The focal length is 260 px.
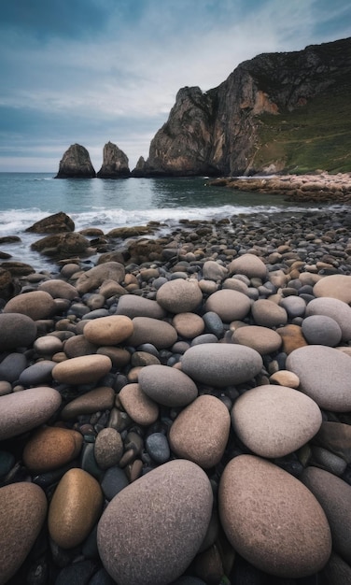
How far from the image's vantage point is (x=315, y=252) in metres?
5.50

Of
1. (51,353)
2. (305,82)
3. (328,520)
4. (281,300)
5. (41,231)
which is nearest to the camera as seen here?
(328,520)

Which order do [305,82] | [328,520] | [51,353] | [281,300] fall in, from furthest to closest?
[305,82]
[281,300]
[51,353]
[328,520]

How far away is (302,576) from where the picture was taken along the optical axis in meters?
1.12

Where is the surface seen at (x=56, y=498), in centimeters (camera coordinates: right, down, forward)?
(-62, 107, 132)

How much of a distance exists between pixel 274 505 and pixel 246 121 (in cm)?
7656

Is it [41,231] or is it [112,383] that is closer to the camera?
[112,383]

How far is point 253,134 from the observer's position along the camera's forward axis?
2306 inches

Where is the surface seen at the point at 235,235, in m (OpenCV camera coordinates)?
(1.88, -1.79, 7.96)

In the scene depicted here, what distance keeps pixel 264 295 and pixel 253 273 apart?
672 millimetres

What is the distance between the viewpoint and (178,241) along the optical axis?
289 inches

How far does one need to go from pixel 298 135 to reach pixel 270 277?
62621mm

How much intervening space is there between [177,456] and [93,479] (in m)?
0.50

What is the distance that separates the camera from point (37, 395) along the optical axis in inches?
67.2

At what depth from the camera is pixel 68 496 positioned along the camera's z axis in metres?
1.30

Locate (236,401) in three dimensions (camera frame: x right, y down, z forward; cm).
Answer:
(45, 80, 189)

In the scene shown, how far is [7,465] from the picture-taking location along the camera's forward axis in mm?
1469

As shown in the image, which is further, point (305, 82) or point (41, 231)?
point (305, 82)

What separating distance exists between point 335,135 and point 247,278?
58.2 meters

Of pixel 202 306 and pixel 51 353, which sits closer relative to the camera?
pixel 51 353

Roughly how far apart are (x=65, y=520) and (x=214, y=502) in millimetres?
757

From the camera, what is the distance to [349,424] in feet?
5.90

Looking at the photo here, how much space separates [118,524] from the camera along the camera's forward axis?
1.16 meters
